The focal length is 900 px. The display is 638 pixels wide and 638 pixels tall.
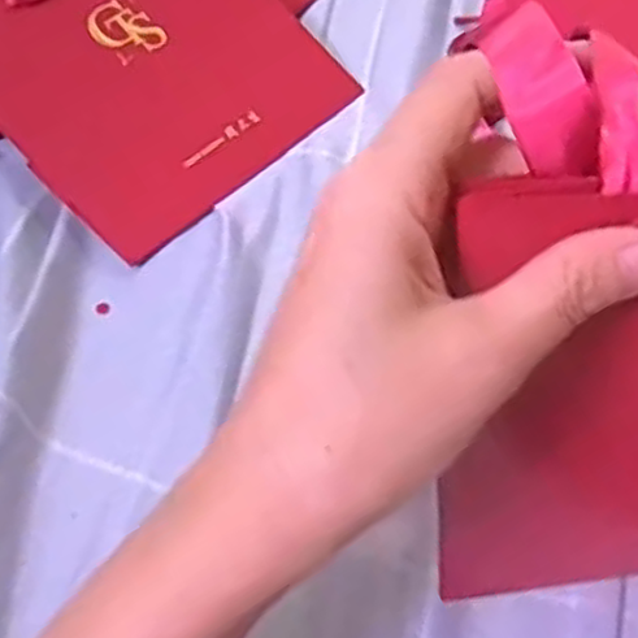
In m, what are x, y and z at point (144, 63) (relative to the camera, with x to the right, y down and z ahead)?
(-0.077, -0.114, 0.399)

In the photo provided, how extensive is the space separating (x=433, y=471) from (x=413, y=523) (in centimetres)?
11.9

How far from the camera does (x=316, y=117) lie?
16.08 inches

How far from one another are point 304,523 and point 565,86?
0.378 feet

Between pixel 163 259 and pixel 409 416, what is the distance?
21.0cm

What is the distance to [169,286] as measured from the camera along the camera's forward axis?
1.216 ft

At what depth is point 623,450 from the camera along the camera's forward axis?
0.833 ft

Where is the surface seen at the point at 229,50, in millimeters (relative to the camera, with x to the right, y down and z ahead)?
(-41, -124, 410)

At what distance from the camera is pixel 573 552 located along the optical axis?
0.28 m

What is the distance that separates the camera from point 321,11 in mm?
454

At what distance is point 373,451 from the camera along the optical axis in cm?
18.9

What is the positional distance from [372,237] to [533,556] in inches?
5.23

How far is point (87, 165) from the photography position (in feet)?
1.26

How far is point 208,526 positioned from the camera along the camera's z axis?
198 mm

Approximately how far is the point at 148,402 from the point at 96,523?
1.86 inches

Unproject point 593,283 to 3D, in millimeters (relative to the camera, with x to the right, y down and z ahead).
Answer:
(62, -8, 200)

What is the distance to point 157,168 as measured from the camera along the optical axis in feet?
1.27
